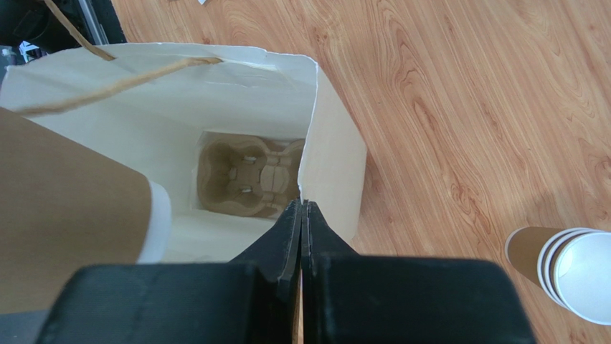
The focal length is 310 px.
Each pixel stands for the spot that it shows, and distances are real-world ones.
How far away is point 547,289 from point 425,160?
0.643 feet

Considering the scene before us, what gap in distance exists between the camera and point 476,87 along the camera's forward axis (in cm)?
42.4

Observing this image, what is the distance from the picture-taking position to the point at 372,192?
0.436 metres

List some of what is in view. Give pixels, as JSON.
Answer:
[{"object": "bag", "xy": [337, 165]}, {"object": "tray", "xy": [250, 175]}]

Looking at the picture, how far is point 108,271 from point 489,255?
487mm

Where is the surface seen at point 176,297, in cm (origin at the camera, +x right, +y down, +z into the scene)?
(-1.3, 1.3, 3.2)

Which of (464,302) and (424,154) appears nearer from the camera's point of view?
(464,302)

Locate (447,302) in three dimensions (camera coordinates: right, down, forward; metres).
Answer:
(0.015, 0.013, 0.031)

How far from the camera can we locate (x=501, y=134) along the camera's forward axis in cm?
42.0

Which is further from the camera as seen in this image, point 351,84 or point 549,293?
point 351,84

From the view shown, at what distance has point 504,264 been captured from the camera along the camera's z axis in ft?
1.370

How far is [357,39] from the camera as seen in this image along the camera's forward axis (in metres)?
0.441

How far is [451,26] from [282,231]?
1.472 ft

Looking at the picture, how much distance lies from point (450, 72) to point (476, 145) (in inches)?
4.29

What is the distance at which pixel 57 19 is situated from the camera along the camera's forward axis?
0.421 meters

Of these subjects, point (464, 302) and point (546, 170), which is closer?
point (464, 302)

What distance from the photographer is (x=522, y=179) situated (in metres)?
0.417

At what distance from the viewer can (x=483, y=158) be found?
42.2 centimetres
